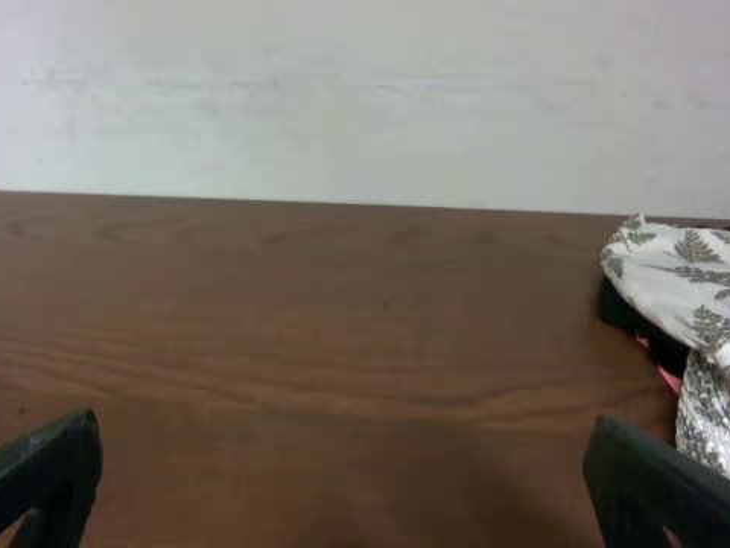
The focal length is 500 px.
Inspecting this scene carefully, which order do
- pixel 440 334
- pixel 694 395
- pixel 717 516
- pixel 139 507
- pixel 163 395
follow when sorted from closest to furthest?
pixel 717 516 < pixel 139 507 < pixel 694 395 < pixel 163 395 < pixel 440 334

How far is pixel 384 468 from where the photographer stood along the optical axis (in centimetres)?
28.9

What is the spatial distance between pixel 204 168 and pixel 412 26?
11.86 inches

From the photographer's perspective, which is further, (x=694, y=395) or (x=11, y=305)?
(x=11, y=305)

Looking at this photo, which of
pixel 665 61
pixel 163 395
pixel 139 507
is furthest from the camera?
pixel 665 61

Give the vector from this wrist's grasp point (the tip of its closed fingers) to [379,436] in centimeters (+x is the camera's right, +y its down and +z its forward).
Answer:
(1.3, 6.7, 21.6)

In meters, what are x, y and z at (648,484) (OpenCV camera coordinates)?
(0.044, 0.033, 0.079)

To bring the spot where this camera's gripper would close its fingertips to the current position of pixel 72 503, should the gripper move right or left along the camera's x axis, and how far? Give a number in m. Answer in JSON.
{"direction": "left", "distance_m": 0.047}

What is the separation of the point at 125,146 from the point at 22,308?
272 mm

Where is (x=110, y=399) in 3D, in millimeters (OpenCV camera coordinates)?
(-175, 86, 329)

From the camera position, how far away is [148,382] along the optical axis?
34.5 cm

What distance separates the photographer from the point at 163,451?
0.293 metres

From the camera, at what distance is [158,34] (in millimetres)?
540

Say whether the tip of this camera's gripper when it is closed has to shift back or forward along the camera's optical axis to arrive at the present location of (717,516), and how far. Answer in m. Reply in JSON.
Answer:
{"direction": "back", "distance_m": 0.029}

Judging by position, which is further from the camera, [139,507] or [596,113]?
[596,113]

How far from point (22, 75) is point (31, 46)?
4.0cm

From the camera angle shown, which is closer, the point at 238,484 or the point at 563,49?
the point at 238,484

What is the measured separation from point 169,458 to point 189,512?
0.132ft

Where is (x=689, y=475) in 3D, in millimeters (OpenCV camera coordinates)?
(46, 29, 72)

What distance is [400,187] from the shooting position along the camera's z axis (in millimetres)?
612

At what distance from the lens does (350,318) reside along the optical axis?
1.368 ft

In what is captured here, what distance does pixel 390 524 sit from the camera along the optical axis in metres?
0.260

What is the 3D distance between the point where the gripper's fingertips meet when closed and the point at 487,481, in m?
0.220

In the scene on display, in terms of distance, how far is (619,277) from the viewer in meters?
0.394

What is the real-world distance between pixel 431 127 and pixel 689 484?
21.19 inches

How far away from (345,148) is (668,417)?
42.1 cm

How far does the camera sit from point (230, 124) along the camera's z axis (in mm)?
587
